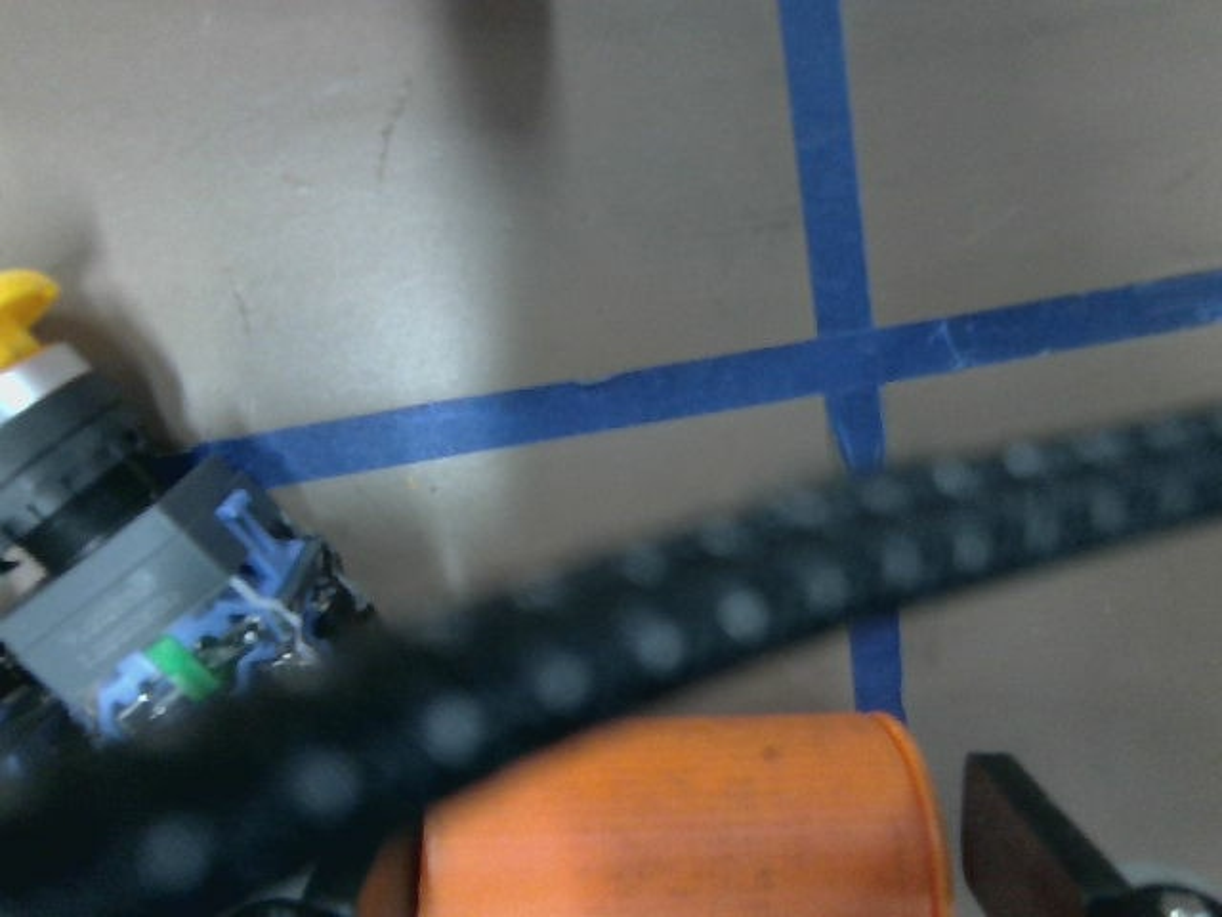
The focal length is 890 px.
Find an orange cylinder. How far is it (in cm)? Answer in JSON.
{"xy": [791, 816], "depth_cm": 13.6}
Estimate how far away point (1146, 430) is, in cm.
16.5
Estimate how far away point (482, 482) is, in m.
0.158
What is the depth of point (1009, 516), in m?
0.167
